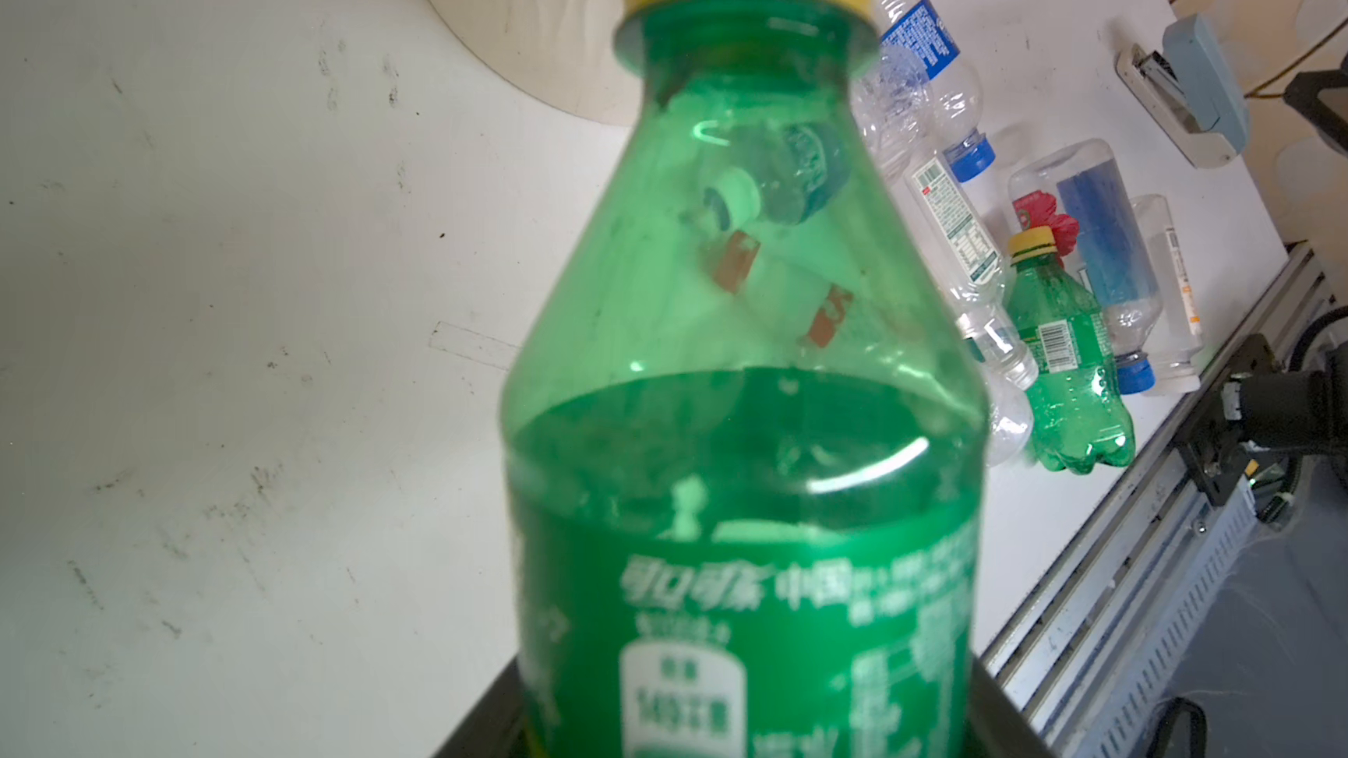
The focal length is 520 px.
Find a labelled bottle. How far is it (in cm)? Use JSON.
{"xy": [1067, 193], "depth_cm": 38.5}
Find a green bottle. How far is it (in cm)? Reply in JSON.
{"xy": [1083, 421], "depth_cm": 34.3}
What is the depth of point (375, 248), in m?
0.240
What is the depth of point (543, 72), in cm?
25.9
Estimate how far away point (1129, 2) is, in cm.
55.0
